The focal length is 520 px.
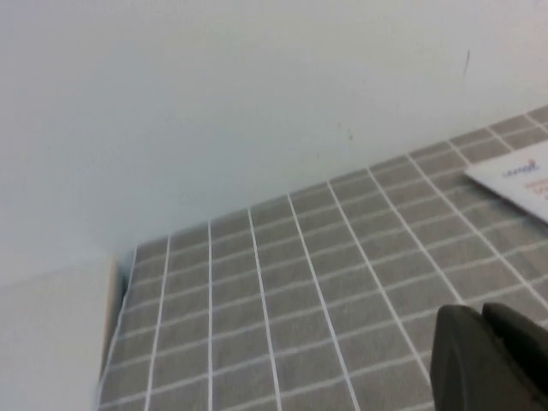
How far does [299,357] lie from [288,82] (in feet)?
0.969

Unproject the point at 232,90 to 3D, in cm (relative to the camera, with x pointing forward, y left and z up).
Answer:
(54.2, 4.0, 12.8)

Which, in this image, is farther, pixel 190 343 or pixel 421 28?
pixel 421 28

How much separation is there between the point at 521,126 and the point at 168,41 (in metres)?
0.408

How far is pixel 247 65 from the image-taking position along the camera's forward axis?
53.0 centimetres

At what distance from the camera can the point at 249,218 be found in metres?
0.602

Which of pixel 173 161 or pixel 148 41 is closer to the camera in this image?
pixel 148 41

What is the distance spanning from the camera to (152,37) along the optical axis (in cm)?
49.8

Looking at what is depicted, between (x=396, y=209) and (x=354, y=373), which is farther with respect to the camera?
(x=396, y=209)

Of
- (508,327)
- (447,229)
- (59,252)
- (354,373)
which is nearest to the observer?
(508,327)

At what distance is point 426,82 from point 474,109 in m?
0.077

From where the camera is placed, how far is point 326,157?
0.610 meters

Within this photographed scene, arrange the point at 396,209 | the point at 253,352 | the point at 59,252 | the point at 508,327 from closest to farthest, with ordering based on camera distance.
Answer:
the point at 508,327
the point at 253,352
the point at 396,209
the point at 59,252

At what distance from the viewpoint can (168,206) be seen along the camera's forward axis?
603 millimetres

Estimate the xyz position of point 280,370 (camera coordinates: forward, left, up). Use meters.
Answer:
(0.382, -0.007, -0.116)

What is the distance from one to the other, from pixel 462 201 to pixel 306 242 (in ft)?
0.515

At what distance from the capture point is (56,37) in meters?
0.482

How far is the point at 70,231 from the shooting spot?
0.595 meters

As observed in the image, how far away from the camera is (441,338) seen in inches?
4.27

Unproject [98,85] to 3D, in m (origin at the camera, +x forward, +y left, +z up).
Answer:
(0.512, 0.170, 0.126)

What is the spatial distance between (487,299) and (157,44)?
37.1 centimetres

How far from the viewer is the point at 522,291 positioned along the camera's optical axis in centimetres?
38.2

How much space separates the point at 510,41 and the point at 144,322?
490 mm
